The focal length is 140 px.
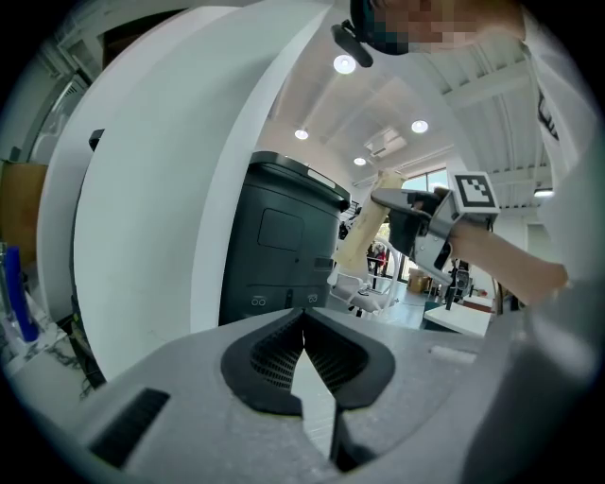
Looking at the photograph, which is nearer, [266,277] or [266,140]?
[266,277]

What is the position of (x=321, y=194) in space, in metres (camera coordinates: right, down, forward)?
(0.076, -0.181, 0.557)

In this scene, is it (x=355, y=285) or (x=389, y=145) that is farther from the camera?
(x=389, y=145)

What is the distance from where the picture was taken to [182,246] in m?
0.123

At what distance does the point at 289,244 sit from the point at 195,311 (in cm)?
37.2

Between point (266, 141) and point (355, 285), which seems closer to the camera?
point (355, 285)

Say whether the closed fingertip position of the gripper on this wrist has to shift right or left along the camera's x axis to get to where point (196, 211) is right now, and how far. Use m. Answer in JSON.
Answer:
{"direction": "left", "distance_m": 0.119}

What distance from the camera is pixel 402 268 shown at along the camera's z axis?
4808mm

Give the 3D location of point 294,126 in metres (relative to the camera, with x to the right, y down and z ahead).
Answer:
(-0.341, -4.514, 4.833)

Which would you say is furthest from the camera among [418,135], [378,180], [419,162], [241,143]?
[419,162]

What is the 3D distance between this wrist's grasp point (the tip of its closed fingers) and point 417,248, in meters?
0.170

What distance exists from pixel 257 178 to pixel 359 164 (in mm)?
6718

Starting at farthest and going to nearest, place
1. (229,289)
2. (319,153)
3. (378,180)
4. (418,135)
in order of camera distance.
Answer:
(319,153) > (418,135) > (229,289) > (378,180)

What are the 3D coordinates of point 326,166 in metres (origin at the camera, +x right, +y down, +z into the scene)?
(1.015, -3.120, 5.735)

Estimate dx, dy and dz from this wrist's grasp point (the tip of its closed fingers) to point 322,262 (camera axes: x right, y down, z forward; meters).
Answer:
(0.076, 0.046, 0.491)

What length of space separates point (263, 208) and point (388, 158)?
659.5 cm

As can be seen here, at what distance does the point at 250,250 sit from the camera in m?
0.429

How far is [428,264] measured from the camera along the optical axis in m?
0.154

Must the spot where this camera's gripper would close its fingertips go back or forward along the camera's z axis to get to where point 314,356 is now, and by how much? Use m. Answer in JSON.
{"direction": "back", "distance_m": 0.024}

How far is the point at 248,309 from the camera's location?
16.89 inches

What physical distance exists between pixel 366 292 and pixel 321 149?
612.6 cm

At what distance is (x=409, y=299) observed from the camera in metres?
2.846

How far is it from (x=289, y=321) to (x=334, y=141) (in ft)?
21.406

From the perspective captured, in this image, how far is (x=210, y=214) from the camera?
156 mm

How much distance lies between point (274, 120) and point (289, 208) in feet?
20.151

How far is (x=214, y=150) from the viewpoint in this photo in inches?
5.07

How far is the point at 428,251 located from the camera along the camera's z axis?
0.518ft
